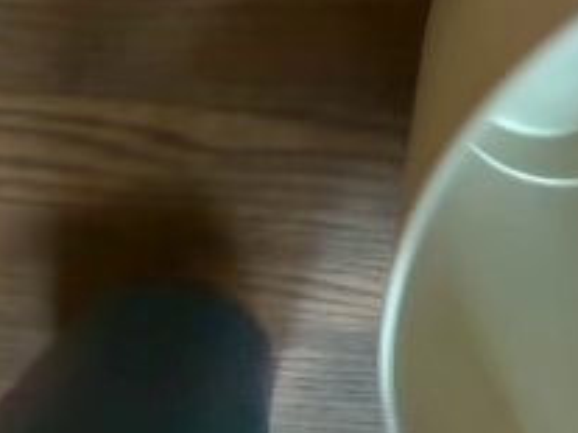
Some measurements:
Estimate how far from the lens the point at x=54, y=152 is.
Answer: About 0.276 meters.
Work out whether the point at x=15, y=213 or the point at x=381, y=15 is the more distant one.
Answer: The point at x=15, y=213.
please estimate depth for the point at x=79, y=286
Answer: About 0.293 meters.
Kindly provide the distance between the point at x=54, y=152 and the point at x=129, y=20.
Answer: About 0.046 meters.
